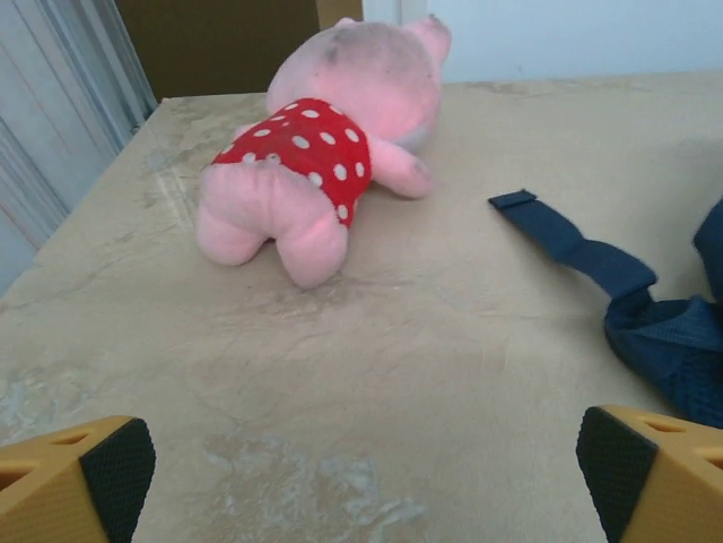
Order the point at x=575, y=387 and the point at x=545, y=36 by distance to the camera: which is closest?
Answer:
The point at x=575, y=387
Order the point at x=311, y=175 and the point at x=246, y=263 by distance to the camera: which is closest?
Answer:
The point at x=311, y=175
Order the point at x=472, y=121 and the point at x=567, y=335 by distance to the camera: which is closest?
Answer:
The point at x=567, y=335
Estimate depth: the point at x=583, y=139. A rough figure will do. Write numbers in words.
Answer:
Three hundred fourteen millimetres
